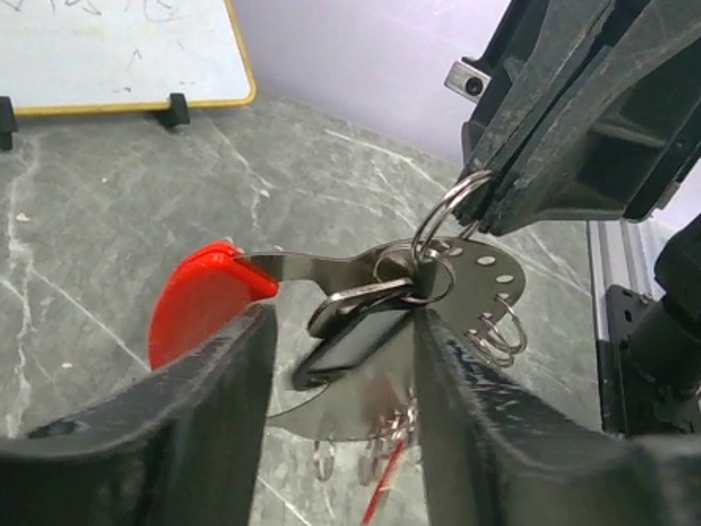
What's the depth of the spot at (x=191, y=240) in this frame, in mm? The depth is 483 millimeters.
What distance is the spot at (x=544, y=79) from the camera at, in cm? About 12.7 centimeters.
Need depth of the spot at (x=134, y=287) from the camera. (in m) Looks like 0.429 meters.
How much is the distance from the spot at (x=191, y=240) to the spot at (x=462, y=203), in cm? My estimate is 38.9 centimeters.
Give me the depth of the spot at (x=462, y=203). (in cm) Looks like 12.2 centimeters.
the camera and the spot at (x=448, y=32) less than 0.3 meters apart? no
